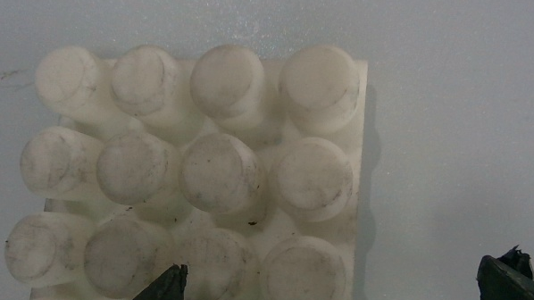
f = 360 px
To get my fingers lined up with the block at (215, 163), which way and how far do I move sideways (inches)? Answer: My estimate is 1.3 in left.
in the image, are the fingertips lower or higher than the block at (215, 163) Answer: In the image, the fingertips appear lower than the block at (215, 163).
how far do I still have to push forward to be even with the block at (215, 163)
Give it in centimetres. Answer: Roughly 3.3 cm.
